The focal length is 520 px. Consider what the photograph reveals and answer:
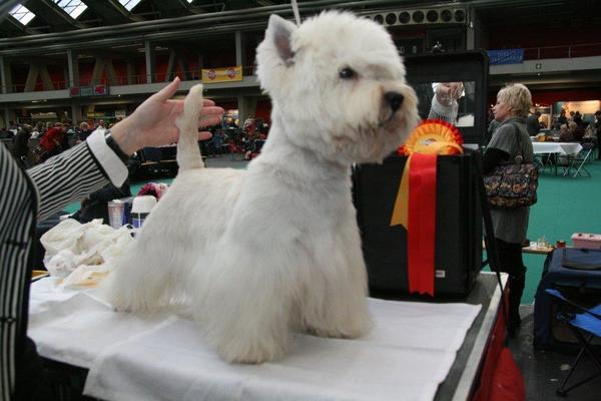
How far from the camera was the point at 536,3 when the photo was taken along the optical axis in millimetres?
16672

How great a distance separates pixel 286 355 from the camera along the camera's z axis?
105 cm

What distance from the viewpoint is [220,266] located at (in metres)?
1.03

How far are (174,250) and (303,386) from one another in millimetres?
475

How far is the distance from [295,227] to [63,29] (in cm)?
2441

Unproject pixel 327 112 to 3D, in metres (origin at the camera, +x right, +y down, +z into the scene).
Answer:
(0.05, -0.15, 0.90)

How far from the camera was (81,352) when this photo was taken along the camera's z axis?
109 centimetres

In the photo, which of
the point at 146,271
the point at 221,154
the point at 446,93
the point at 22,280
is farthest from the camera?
the point at 221,154

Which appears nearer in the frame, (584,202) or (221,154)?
(584,202)

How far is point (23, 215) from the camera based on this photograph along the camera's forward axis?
0.88 metres

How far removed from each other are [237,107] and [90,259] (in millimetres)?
22429

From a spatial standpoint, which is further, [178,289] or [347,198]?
[178,289]

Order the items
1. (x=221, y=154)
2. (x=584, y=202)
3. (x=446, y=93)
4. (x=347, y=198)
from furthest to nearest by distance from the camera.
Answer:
(x=221, y=154) > (x=584, y=202) > (x=446, y=93) > (x=347, y=198)

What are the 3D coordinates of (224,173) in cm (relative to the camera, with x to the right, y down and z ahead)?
(-18, -6, 121)

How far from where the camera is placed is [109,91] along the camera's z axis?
23.1m

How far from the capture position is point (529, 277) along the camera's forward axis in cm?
396

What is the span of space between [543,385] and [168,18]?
2046 centimetres

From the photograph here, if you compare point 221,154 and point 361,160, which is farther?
point 221,154

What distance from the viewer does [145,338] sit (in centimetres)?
113

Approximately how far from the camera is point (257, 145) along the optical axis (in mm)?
13664

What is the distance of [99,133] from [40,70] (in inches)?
1121

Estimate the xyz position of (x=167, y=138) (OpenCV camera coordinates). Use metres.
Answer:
(-0.34, -0.16, 1.35)

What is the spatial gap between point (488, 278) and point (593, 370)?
1.43 m
